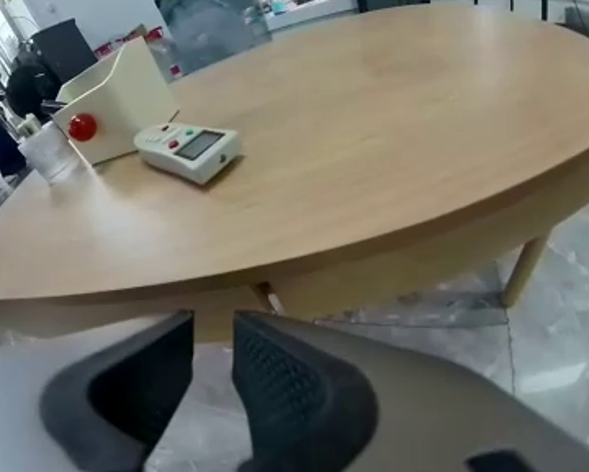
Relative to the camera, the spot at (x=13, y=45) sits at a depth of 1340mm.
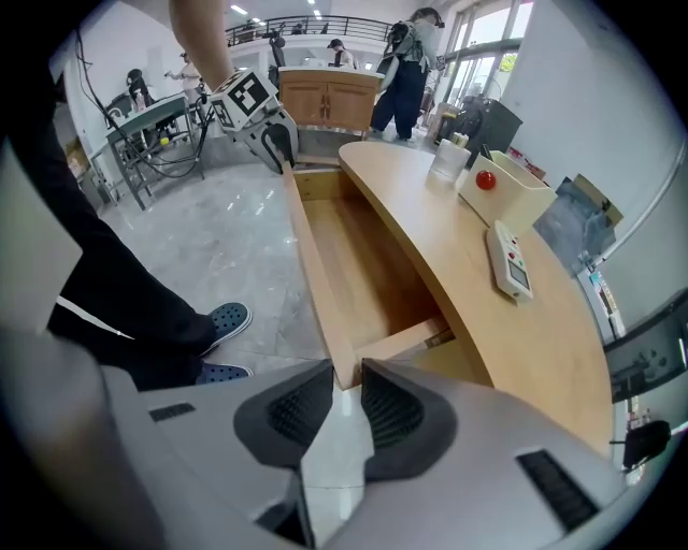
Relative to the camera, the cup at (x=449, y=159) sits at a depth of 249mm.
